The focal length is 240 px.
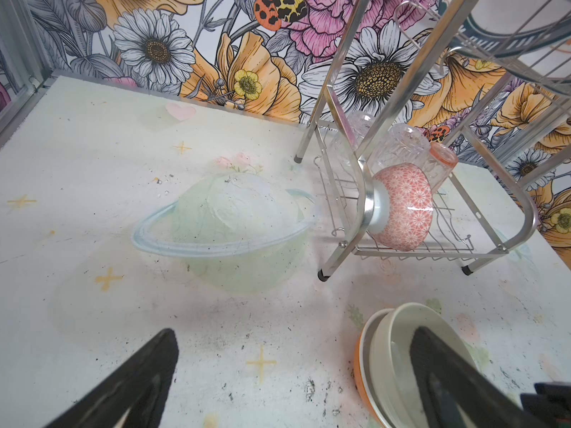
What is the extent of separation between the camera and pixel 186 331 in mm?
264

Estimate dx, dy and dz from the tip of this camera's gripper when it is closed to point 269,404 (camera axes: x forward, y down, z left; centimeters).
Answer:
(15.4, 13.2, 1.9)

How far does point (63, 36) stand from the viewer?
412 mm

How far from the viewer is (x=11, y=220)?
273 mm

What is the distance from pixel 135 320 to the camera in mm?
256

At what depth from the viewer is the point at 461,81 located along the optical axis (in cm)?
56.0

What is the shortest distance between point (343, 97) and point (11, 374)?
0.626 m

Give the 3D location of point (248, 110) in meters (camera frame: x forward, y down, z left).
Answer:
(0.552, -0.225, 0.085)

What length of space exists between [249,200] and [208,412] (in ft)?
0.811

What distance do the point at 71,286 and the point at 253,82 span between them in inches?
17.28

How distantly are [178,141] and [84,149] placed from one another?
0.126m

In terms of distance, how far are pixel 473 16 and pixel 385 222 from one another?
0.224 metres

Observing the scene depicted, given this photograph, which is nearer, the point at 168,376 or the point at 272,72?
the point at 168,376

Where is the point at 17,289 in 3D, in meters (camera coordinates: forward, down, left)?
(0.243, 0.067, 0.255)

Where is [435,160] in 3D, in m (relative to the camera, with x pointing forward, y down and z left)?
(0.396, -0.086, -0.256)

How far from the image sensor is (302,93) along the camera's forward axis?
0.535 meters

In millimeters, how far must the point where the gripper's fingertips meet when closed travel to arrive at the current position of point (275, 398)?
206

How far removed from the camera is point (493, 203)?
645 millimetres

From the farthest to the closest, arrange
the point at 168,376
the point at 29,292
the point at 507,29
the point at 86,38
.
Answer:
the point at 86,38
the point at 29,292
the point at 507,29
the point at 168,376

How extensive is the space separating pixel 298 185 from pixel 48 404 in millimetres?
372

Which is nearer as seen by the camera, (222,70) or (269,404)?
(269,404)

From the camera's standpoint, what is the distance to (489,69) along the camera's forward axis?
54.4 centimetres

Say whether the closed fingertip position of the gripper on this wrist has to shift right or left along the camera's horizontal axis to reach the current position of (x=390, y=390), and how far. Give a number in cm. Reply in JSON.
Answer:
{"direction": "right", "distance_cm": 8.9}

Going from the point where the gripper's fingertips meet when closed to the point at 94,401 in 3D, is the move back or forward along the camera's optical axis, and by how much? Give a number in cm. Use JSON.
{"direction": "back", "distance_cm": 3.1}

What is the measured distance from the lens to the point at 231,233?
34.5 centimetres

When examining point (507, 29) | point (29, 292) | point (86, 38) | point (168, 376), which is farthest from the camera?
point (86, 38)
